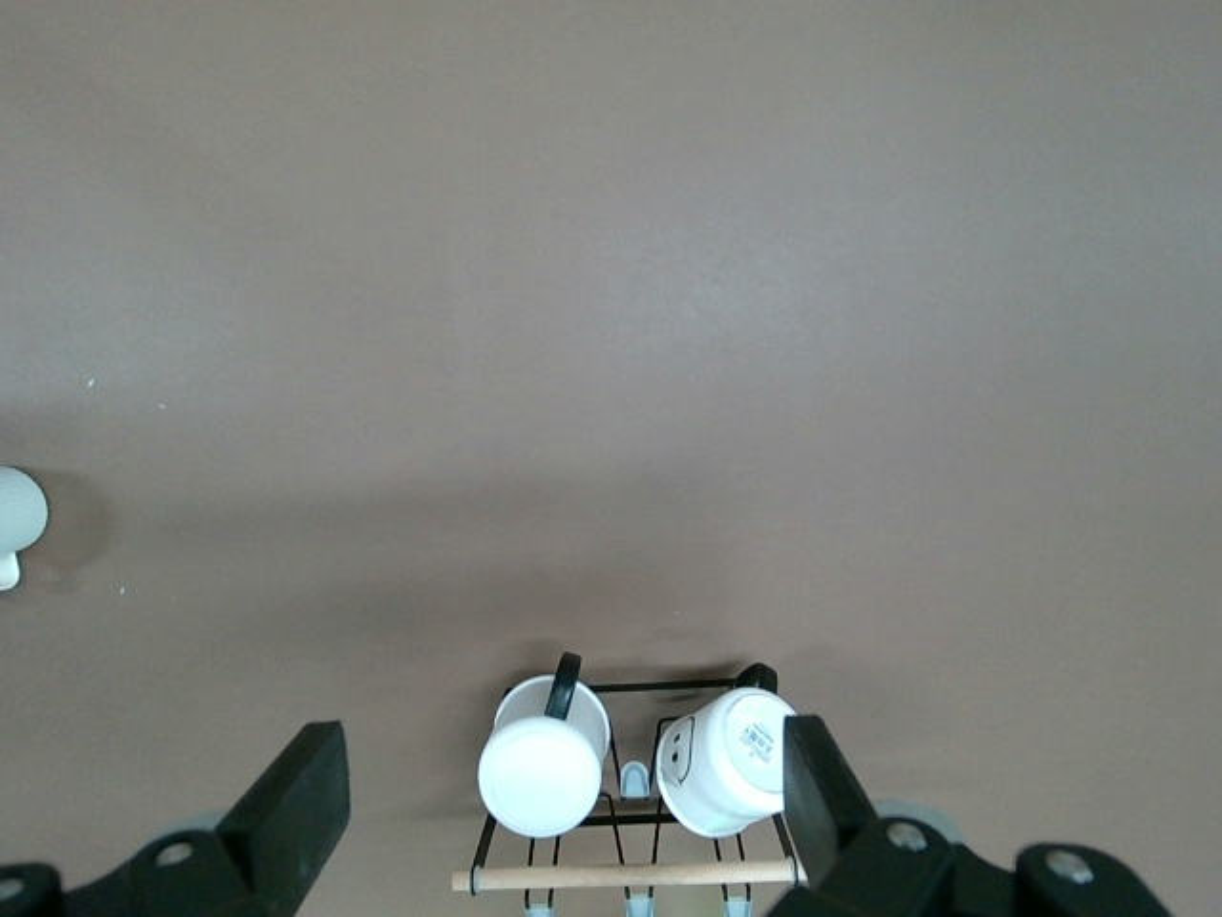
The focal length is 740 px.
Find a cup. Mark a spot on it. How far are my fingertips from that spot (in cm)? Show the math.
Where the fingertips would meet: at (567, 730), depth ≈ 16.4 cm
Cup: at (545, 753), depth ≈ 50.9 cm
Ahead = object depth - fingertip depth = 50.9 - 16.4 = 34.5 cm
Right of the fingertips ≈ -3.8 cm
Down from the fingertips ≈ 14.2 cm
Total distance = √(ahead² + right² + down²) = √(34.5² + (-3.8)² + 14.2²) = 37.5 cm
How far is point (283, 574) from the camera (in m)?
0.653
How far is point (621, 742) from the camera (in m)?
0.669
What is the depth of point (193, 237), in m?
0.612
